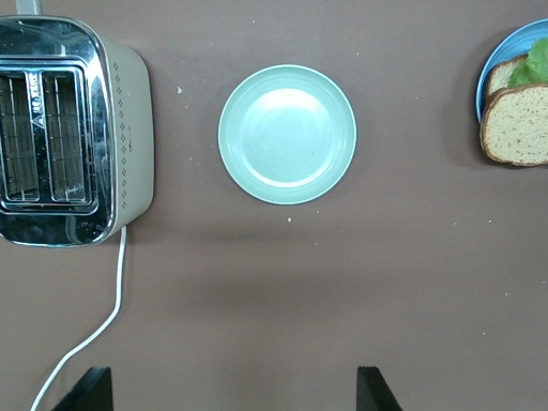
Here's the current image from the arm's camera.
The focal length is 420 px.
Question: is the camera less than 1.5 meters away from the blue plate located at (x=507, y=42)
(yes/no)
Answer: Yes

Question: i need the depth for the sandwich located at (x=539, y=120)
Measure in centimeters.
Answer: 57.4 centimeters

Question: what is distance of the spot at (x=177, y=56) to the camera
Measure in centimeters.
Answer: 60.4 centimeters

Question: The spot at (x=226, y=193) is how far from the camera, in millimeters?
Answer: 643 millimeters

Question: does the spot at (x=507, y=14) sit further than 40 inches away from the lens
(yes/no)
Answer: No

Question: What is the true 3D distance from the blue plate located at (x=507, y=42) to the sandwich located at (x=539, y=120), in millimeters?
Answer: 121 millimeters

